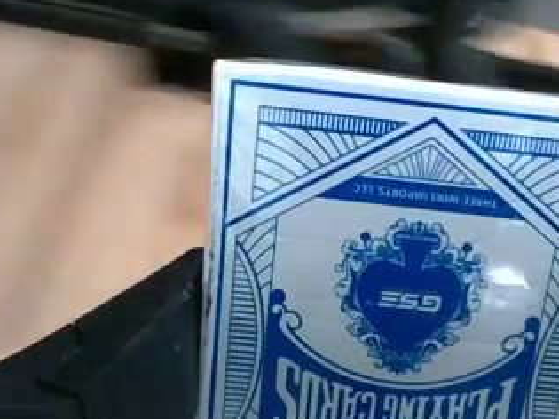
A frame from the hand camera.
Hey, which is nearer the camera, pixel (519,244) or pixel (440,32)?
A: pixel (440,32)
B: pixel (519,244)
B: pixel (519,244)
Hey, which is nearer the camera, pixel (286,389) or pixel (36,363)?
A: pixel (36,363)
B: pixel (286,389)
A: pixel (36,363)
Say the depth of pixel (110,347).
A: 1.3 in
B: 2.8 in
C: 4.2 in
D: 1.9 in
B: 2.8 in
